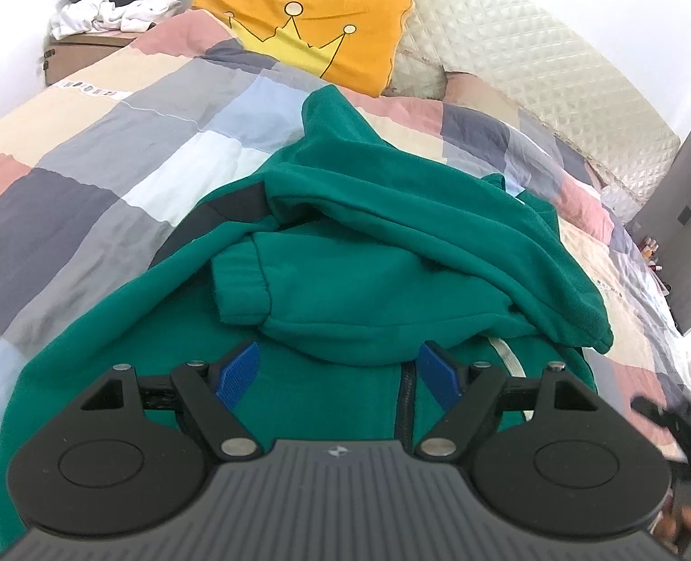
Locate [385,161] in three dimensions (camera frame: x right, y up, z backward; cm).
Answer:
(4.2, 12.5, -34.2)

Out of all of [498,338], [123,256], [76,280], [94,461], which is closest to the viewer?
[94,461]

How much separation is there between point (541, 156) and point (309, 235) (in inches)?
27.90

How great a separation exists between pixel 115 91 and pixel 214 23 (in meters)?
0.360

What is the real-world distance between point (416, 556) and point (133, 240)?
0.319 meters

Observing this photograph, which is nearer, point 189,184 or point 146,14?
point 189,184

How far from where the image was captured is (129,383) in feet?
0.259

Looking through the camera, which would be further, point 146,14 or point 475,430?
point 146,14

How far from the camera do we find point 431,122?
0.687 meters

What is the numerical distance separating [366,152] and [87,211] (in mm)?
300

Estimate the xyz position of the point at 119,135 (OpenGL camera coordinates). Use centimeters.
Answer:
(-30.6, 19.4, -35.5)

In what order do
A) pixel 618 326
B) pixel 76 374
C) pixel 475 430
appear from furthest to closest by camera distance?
pixel 618 326, pixel 76 374, pixel 475 430

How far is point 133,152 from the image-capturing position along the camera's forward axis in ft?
1.127

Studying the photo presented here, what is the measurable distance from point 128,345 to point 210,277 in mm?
87

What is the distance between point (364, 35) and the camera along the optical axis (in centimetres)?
72.1

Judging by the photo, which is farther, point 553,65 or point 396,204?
point 553,65

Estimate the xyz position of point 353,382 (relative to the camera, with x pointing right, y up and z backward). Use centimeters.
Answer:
(0.6, -7.7, -24.9)

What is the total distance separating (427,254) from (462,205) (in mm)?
93

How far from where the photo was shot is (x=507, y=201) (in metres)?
0.356

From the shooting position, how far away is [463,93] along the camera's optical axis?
0.811 m

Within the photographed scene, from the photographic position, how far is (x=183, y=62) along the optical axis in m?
0.555

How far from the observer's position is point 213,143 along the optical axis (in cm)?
41.8

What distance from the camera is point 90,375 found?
0.171 m
